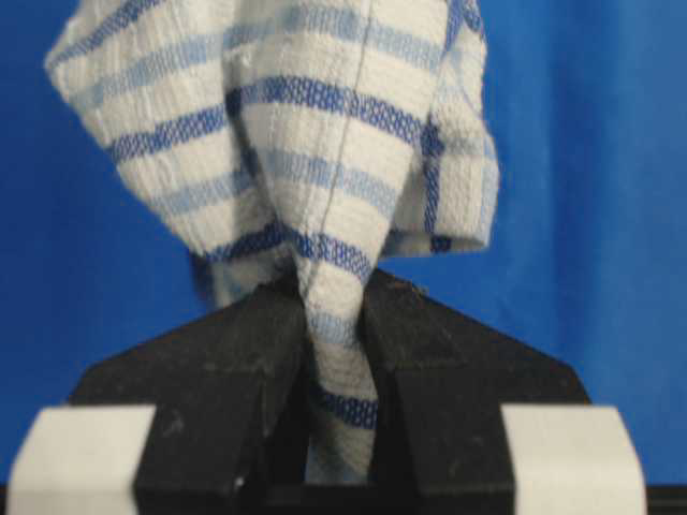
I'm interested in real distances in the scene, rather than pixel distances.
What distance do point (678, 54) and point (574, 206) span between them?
0.09 m

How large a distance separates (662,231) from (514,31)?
116mm

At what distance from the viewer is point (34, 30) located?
1.040ft

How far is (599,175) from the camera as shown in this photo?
31.9 centimetres

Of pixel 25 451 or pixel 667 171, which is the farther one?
pixel 667 171

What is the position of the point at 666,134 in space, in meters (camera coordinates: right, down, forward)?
(0.159, -0.056, 0.322)

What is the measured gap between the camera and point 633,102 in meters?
0.32

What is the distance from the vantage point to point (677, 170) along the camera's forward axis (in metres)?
0.32

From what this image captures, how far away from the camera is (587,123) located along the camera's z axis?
321mm

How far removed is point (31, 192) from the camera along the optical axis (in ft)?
1.02

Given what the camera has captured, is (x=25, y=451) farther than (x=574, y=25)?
No

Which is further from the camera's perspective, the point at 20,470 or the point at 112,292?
the point at 112,292

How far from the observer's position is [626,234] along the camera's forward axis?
0.32 m

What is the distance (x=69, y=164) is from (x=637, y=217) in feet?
0.86

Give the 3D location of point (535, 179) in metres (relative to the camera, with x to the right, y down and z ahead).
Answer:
(0.095, -0.034, 0.318)

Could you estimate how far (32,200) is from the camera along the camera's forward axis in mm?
311

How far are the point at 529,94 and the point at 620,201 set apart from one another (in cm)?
6.5

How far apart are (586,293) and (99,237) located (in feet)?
0.73

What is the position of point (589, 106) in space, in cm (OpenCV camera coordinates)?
(12.2, -6.9, 32.2)

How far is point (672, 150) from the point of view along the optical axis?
32.1cm

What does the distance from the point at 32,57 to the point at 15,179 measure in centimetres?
5.8
